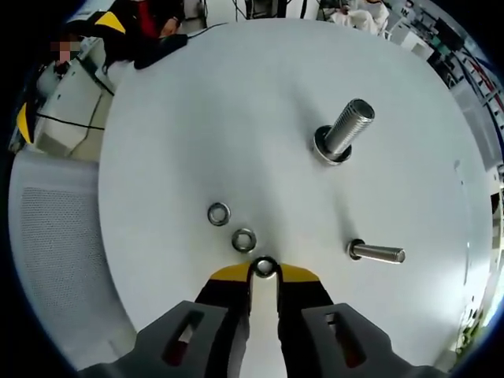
Which direction, right or left, gets the small washer at pixel column 242, row 234 over to the large bolt at pixel column 333, row 141?
[1] right [2] left
[1]
Check this for me: is the small washer at pixel column 242, row 234 wider than 0.8 centimetres?
[1] No [2] Yes
[2]
Is the small washer at pixel column 242, row 234 down or up from the large bolt at pixel column 333, row 141, going by the image?
[1] up [2] down
[2]
